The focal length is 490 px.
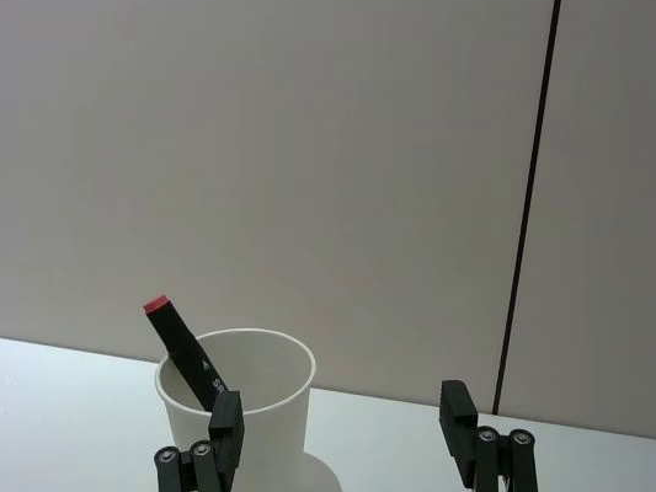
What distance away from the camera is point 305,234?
401 mm

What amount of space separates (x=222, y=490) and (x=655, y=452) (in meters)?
0.354

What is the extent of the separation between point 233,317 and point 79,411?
15.1 centimetres

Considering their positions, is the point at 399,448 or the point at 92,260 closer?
the point at 399,448

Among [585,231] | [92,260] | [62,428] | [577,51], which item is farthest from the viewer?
[92,260]

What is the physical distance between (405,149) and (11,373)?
0.422 m

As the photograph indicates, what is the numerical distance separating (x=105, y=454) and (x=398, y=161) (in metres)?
0.315

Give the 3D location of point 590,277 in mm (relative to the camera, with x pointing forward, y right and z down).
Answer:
(353, 193, 23)

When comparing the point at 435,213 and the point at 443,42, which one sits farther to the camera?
the point at 435,213

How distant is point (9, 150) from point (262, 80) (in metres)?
0.260

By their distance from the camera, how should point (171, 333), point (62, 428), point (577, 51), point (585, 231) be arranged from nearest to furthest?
point (171, 333), point (577, 51), point (585, 231), point (62, 428)

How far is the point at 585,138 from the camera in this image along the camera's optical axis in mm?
323

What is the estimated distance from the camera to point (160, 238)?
43.9 centimetres

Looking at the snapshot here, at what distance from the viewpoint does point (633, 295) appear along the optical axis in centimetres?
35.0

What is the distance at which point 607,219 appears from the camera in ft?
1.105

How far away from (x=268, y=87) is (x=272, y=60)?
0.76 inches

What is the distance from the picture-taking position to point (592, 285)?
0.355 m

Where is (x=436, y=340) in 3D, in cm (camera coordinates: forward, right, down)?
(40.3, 9.1, 7.9)

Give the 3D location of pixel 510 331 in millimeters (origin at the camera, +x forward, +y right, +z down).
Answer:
(384, 146, 68)

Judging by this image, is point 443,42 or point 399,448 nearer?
point 443,42

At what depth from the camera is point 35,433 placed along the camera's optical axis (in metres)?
0.387

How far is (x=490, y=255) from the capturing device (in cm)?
36.7

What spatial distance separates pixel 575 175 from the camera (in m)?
0.332
